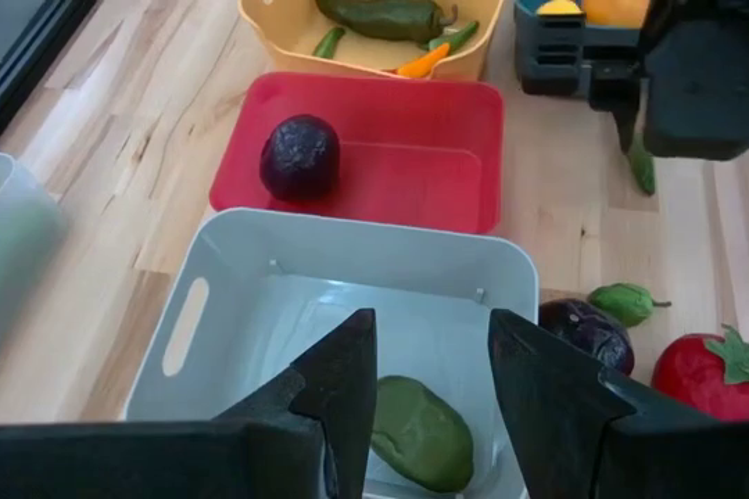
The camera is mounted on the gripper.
**With scissors working down from the picture's top, which of the green fruit at column 422, row 438 or the green pod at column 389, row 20 do they reach first?**
the green pod

**A list sorted from nearest to farthest from the camera puts the green fruit at column 422, row 438 before the green pod. Is that order wrong or correct?**
correct

**A graduated filter darkens the photo progressively toward its top edge. Which of the green fruit at column 422, row 438 or the green pod gets darkened more?**
the green pod

